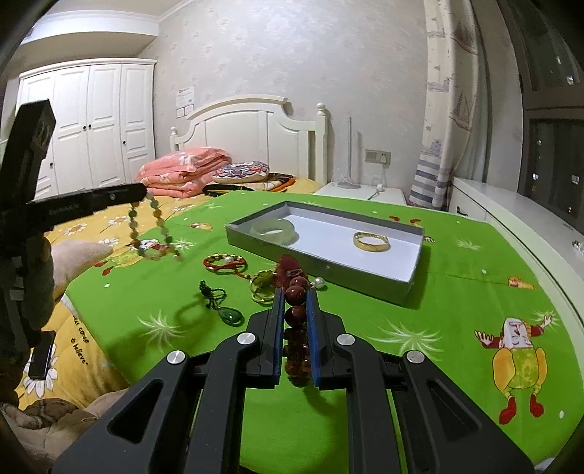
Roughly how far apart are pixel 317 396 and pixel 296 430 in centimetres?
3.4

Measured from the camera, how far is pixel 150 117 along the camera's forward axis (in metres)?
1.907

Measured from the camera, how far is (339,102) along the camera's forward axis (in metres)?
1.300

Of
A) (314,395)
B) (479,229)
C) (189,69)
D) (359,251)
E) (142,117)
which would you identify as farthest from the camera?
(142,117)

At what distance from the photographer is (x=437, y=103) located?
84.2cm

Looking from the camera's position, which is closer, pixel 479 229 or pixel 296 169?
pixel 479 229

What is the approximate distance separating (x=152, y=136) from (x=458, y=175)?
284.0 cm

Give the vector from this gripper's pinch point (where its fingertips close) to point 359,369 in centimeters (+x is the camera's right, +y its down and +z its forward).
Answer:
(1.8, 0.2, -7.2)

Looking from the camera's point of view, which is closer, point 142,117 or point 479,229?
point 479,229

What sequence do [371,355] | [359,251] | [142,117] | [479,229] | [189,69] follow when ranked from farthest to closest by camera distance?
1. [142,117]
2. [189,69]
3. [479,229]
4. [359,251]
5. [371,355]

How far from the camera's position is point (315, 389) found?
0.151m

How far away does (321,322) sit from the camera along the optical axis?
0.084m

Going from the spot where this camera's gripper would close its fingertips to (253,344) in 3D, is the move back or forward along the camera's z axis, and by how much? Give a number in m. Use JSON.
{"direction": "back", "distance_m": 0.059}

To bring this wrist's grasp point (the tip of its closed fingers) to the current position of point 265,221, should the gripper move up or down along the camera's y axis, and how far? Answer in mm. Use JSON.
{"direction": "up", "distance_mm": 73}

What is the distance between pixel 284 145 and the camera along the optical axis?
155.0cm

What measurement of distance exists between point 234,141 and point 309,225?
155.6 cm

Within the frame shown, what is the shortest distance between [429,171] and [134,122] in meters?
2.715

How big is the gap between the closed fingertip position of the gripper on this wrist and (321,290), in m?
0.143

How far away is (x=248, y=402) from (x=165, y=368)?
124 mm

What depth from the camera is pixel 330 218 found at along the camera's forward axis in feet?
1.440

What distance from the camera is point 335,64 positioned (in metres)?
1.181

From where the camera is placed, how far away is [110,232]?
0.910 m

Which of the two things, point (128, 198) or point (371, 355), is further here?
point (128, 198)

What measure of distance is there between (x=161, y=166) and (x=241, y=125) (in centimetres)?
71.2

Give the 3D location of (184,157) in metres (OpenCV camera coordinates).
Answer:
(-0.770, -0.588, 1.378)

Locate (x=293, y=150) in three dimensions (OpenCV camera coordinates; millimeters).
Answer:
(-4, -653, 1541)

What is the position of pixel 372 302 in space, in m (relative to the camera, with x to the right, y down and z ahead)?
(0.090, 0.070, 0.241)
